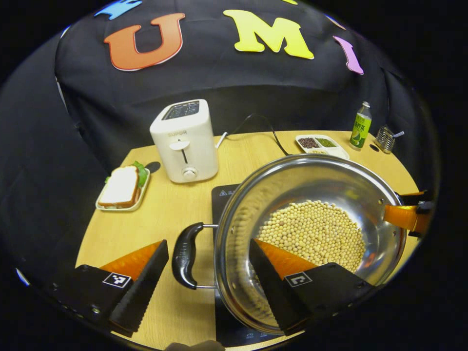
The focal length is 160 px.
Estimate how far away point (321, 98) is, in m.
0.456
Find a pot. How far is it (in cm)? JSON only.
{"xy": [298, 178], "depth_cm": 19.5}
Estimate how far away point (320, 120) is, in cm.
52.8
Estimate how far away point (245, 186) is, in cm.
16.8
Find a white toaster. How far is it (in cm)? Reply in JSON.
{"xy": [181, 129], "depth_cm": 26.4}
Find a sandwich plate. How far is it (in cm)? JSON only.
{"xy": [101, 207], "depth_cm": 31.5}
